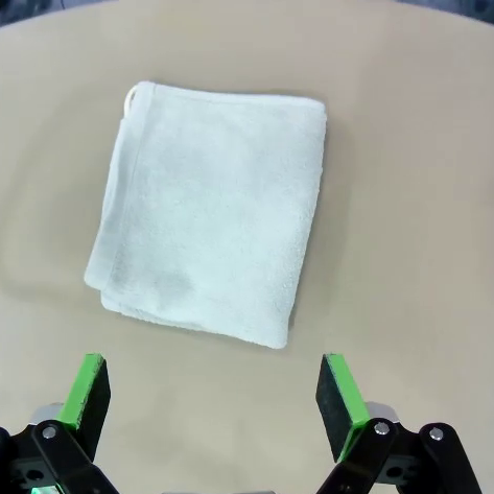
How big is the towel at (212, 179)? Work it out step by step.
True size ~ 20.5 cm
Opposite edges: (181, 327), (231, 94)
Size in the image = sqrt((231 - 181)**2 + (327 - 94)**2) = 238 px
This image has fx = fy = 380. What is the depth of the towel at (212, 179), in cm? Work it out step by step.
Distance = focal length * true size / size in the image = 380 * 20.5 / 238 = 32.7 cm
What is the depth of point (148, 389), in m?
0.363
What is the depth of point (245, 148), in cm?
29.2
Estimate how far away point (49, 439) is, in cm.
9.0
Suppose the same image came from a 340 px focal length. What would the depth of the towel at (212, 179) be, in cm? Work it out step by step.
Distance = focal length * true size / size in the image = 340 * 20.5 / 238 = 29.3 cm
